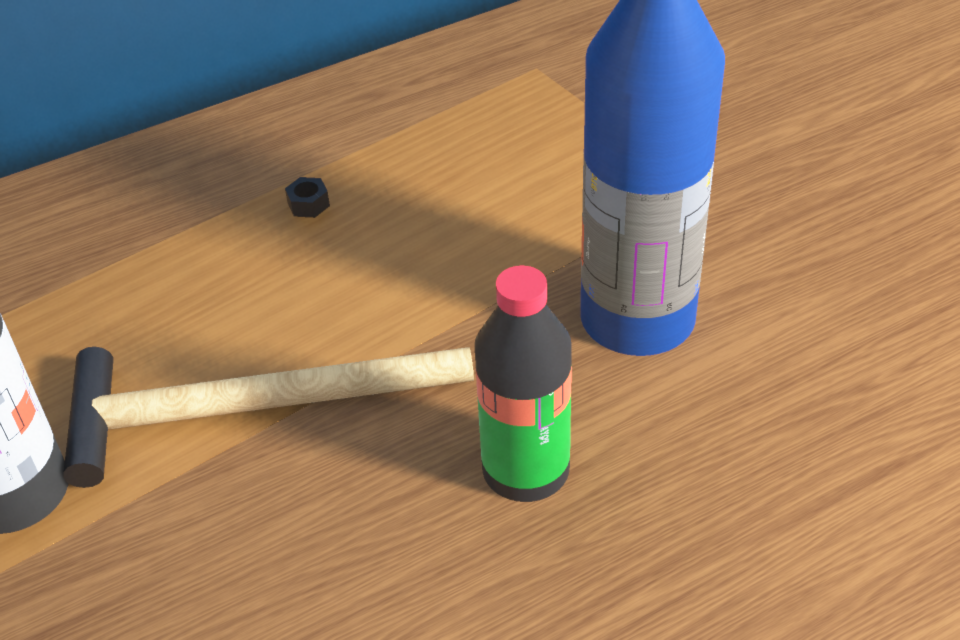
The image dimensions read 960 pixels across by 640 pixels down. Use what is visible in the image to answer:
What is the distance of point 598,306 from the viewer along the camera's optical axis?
3.053ft

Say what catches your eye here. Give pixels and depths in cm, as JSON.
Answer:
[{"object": "hammer", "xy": [230, 397], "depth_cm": 90.5}]

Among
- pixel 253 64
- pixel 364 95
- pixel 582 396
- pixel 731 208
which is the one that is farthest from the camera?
pixel 253 64

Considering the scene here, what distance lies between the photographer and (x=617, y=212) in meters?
0.85

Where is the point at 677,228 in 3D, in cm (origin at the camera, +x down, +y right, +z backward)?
(-6.2, 13.3, -86.1)

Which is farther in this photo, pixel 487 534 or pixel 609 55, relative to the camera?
pixel 487 534

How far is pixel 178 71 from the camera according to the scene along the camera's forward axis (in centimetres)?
147.2

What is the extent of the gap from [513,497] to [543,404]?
0.10 metres

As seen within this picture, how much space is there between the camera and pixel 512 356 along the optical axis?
0.77 metres

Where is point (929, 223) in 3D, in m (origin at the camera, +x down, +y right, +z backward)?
(-0.078, 0.365, -1.036)

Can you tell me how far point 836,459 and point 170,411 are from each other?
1.523 ft

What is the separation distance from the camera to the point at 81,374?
0.92 metres

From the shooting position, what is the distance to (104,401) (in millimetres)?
902

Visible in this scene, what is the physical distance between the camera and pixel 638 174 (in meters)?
0.83

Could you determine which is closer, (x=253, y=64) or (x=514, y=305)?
(x=514, y=305)

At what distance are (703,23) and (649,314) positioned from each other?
8.74 inches

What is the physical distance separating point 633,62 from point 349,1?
822 millimetres

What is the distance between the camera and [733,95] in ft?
3.83
